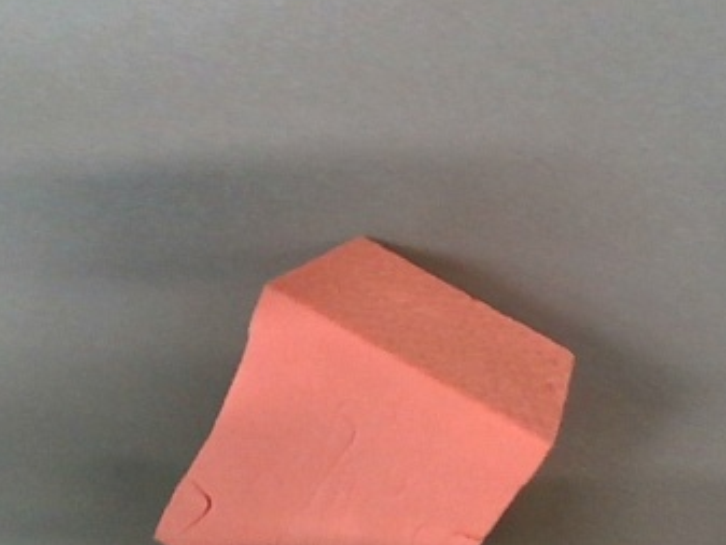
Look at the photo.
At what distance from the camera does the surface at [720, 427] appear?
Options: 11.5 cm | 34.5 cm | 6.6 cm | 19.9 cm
19.9 cm
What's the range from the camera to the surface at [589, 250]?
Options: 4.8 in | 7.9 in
7.9 in
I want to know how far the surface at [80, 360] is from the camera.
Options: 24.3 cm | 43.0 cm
24.3 cm
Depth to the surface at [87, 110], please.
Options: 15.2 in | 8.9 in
8.9 in
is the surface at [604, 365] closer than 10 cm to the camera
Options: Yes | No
No
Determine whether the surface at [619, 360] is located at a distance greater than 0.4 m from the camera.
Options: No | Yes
No
